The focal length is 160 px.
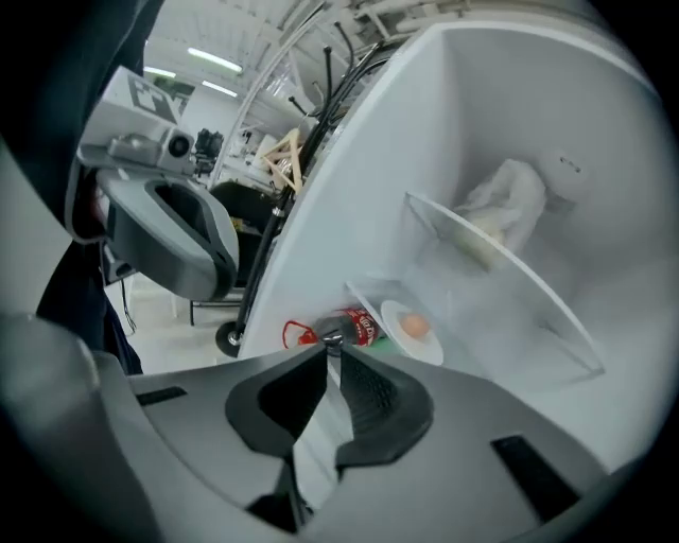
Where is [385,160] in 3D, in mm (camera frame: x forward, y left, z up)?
(185, -62, 143)

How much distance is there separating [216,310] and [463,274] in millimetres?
1547

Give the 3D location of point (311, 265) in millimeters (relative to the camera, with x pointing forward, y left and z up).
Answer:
(245, 43, 4)

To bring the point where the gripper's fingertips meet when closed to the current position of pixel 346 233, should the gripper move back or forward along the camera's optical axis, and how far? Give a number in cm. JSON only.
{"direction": "forward", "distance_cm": 13.3}

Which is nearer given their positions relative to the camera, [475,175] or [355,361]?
[355,361]

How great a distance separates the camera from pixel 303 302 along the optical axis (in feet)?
0.966

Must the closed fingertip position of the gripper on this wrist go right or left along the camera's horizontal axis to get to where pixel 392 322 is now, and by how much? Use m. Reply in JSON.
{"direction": "right", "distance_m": 0.098}

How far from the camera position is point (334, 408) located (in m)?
0.284

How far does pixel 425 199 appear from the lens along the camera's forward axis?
0.221 m

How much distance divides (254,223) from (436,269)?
0.965 meters

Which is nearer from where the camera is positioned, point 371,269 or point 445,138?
point 445,138

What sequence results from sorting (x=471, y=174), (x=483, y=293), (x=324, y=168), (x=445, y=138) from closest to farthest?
1. (x=324, y=168)
2. (x=445, y=138)
3. (x=471, y=174)
4. (x=483, y=293)

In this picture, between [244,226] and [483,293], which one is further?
[244,226]

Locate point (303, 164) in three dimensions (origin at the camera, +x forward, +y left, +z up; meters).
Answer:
(0.504, 0.124, 0.366)

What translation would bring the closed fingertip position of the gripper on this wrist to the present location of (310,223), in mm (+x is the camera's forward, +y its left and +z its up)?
(88, 29, 109)

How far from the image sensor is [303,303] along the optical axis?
29.6 centimetres

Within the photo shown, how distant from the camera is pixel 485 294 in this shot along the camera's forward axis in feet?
1.133

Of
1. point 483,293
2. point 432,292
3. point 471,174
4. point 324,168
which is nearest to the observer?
point 324,168

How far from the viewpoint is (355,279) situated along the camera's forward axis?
34.0 cm

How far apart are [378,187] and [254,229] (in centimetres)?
106.0

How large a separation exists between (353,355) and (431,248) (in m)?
0.478

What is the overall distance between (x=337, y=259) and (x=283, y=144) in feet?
1.691

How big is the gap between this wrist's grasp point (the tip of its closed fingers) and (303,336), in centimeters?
20.8

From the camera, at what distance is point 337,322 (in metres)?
0.338

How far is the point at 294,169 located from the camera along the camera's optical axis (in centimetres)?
41.3

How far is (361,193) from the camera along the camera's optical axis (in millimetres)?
203

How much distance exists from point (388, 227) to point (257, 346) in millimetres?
367
